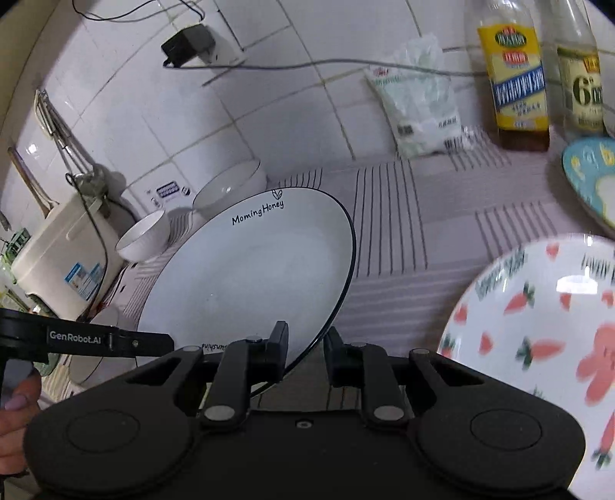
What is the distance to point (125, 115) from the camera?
0.406m

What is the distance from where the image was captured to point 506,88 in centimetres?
22.3

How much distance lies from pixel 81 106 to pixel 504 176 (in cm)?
73.7

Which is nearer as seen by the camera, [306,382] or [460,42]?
[306,382]

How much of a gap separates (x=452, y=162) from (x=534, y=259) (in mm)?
203

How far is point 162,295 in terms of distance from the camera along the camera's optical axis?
0.233m

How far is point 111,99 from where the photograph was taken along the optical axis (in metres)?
0.379

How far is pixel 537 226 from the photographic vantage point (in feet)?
0.643

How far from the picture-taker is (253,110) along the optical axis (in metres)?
0.387

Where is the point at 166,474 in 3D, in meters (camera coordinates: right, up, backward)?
(-0.024, -0.037, -0.036)

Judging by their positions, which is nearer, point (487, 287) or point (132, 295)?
point (487, 287)

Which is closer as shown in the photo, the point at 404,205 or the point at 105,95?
the point at 404,205

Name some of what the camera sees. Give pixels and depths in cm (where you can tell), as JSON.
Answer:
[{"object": "rice cooker", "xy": [65, 254], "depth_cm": 41.6}, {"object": "carrot-patterned plate", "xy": [538, 327], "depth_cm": 13.9}, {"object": "white bag", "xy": [423, 108], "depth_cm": 28.7}, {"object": "blue egg plate", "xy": [592, 181]}]

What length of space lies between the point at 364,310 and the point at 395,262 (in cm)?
5.5

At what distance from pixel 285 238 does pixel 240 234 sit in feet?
0.160

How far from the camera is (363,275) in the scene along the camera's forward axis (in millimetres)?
254

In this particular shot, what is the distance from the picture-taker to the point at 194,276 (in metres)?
0.246

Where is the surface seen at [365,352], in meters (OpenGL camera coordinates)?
(0.021, -0.029, -0.092)
